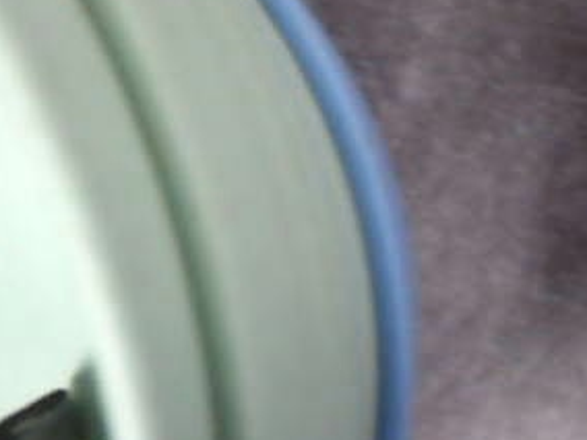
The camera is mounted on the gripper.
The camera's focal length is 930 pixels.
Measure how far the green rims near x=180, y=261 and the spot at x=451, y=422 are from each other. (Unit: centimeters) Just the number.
9.1

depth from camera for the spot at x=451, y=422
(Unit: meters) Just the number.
0.151

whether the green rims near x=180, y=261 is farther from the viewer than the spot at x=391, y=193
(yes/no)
No.

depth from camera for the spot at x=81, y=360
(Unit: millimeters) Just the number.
143

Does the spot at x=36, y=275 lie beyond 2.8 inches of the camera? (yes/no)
Yes.

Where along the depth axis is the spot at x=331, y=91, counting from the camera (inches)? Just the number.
5.6

